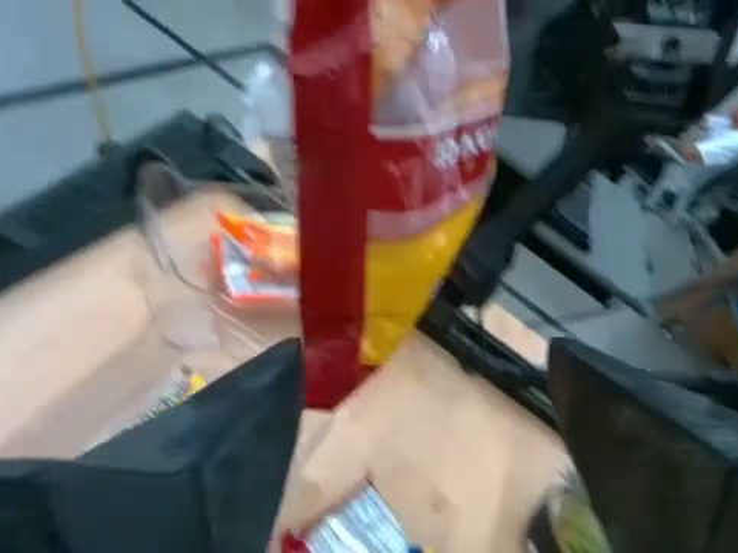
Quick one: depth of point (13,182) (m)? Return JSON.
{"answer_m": 1.538}
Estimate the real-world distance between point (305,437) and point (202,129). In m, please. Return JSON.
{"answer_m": 0.918}
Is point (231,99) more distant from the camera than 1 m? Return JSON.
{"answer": true}
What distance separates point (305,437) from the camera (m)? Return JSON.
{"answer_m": 0.507}
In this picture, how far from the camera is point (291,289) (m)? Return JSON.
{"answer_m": 0.575}
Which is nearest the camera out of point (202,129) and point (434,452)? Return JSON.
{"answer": "point (434,452)"}
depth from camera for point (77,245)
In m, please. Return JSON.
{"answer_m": 0.522}
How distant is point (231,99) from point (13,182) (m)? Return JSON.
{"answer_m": 1.157}
